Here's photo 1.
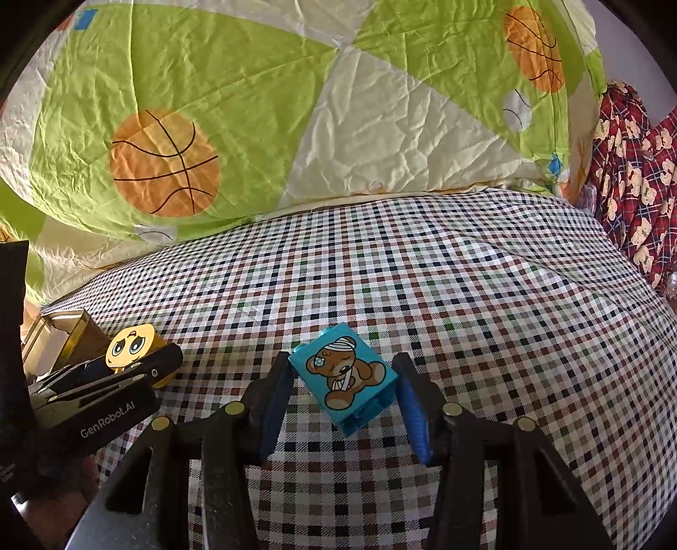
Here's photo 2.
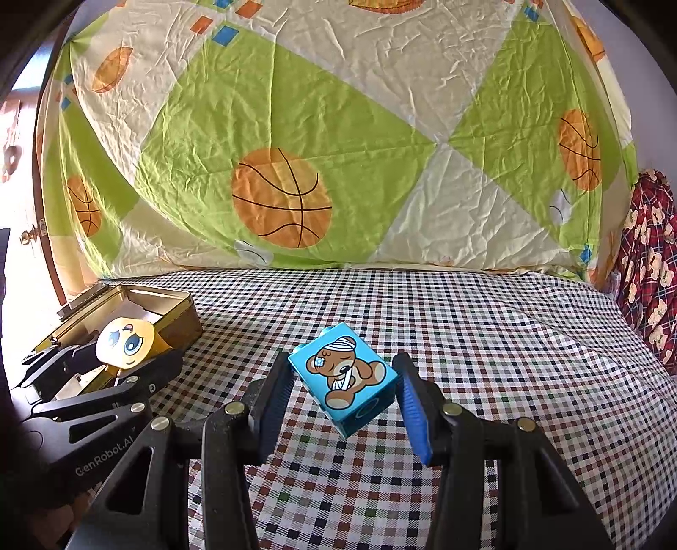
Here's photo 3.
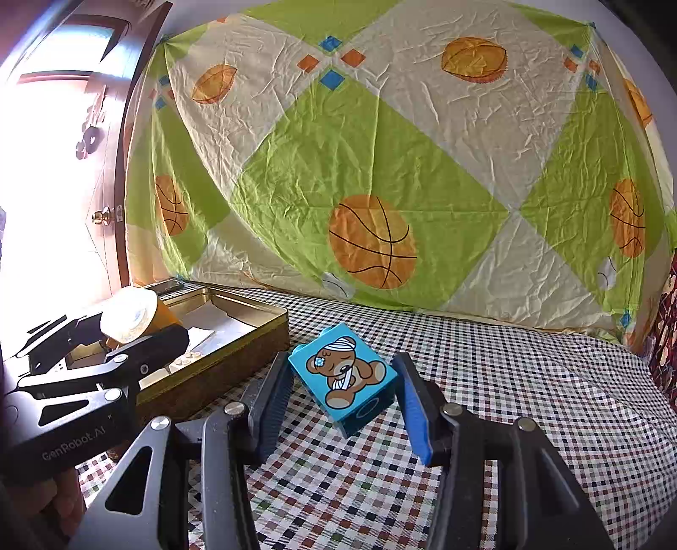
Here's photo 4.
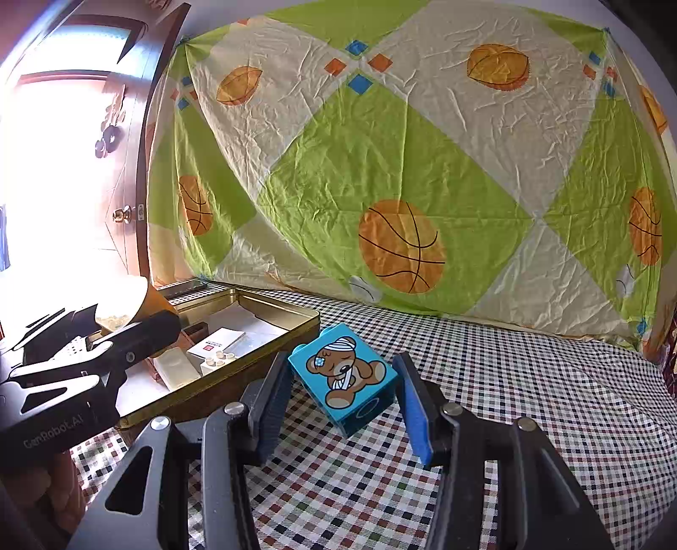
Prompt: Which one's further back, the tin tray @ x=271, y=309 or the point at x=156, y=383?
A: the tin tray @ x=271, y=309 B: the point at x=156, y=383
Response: A

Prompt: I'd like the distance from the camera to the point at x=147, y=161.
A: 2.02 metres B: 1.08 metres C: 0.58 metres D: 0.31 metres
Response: C

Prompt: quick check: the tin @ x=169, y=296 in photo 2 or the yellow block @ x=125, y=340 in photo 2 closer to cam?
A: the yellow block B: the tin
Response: A

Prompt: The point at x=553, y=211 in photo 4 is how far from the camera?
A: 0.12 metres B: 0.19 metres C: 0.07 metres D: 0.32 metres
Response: D

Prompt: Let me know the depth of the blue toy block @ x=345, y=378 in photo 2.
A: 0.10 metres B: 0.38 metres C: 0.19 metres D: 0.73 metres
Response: A

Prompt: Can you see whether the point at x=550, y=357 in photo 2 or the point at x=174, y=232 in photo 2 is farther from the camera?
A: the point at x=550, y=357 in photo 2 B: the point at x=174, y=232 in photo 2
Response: B

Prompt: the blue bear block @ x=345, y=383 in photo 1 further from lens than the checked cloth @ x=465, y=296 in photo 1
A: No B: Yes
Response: A

